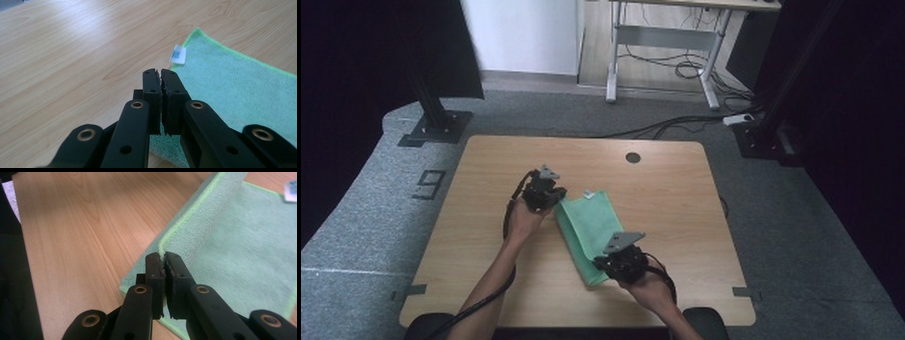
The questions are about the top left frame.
What depth does the camera see the surface at [86, 80] at?
181 millimetres
What depth does the camera see the brighter green hem at [242, 55] at?
204 millimetres
What depth does the camera see the surface at [36, 99] at?
169 millimetres
What depth does the camera see the surface at [240, 107] at?
168 millimetres
